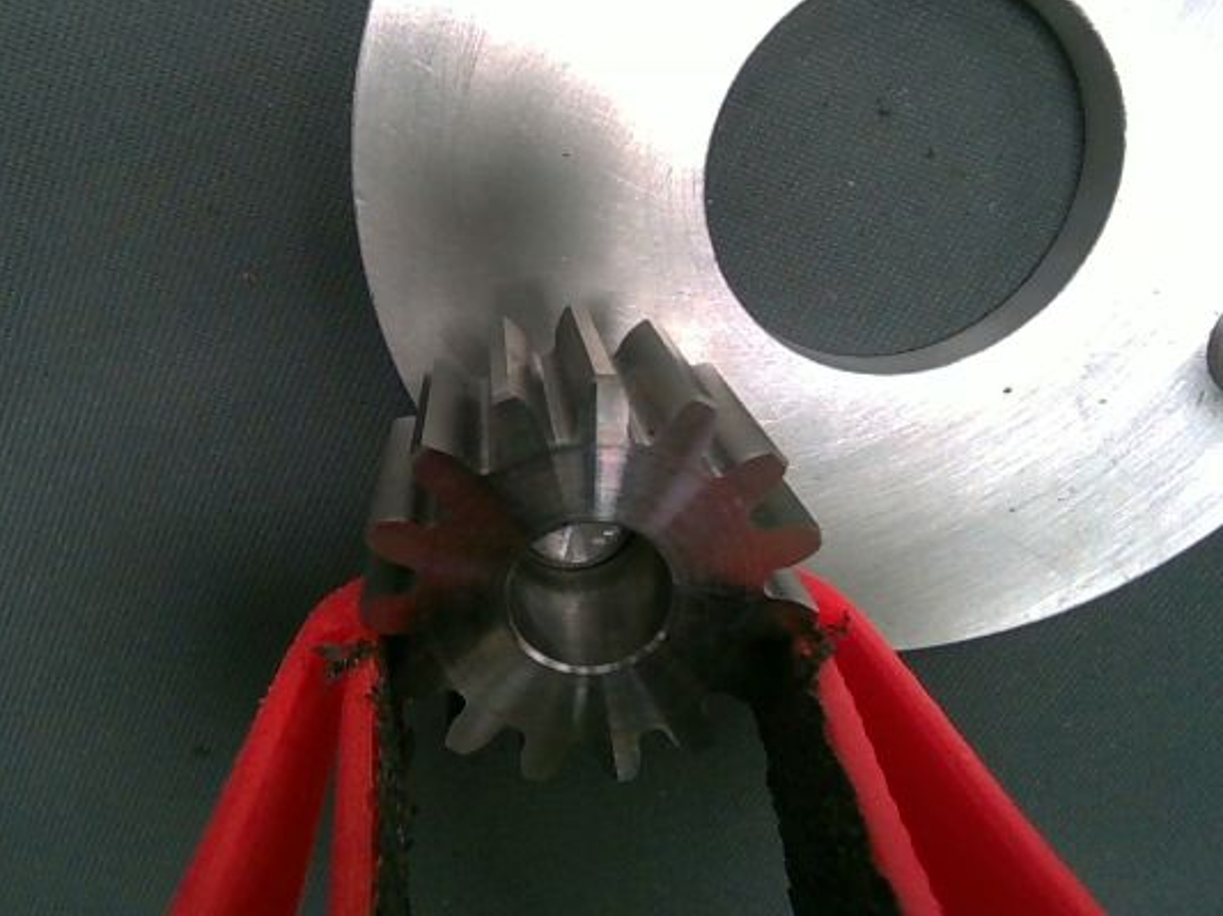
Which one is closer up, the shiny silver disc or the steel planetary gear?
the steel planetary gear
How wide is the steel planetary gear, for grasping purposes in mm?
roughly 37 millimeters
